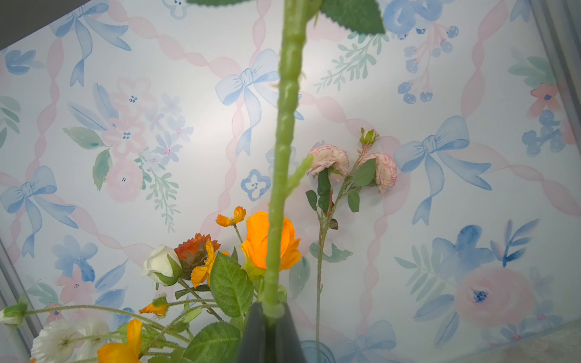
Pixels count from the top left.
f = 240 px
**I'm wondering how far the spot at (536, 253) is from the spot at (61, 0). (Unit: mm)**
That's roughly 1086 mm.

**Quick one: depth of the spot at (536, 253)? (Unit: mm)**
It's roughly 509 mm from the lens.

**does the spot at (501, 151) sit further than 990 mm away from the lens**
no

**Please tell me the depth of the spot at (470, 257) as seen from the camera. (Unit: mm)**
The spot at (470, 257) sits about 511 mm away.

